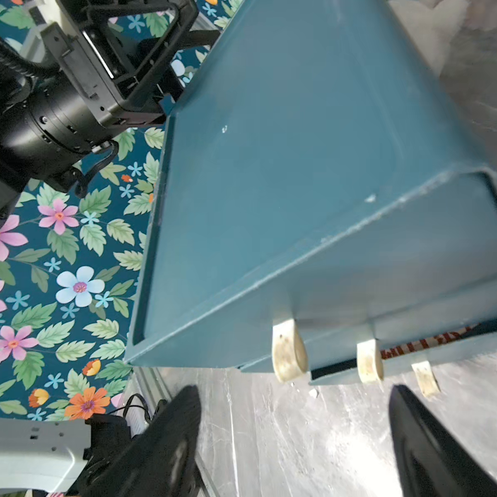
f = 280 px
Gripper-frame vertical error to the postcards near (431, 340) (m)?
Move 0.041m down.

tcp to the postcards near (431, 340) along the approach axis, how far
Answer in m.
0.069m or so.

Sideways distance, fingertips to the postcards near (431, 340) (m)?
Roughly 0.093m right for the postcards near (431, 340).

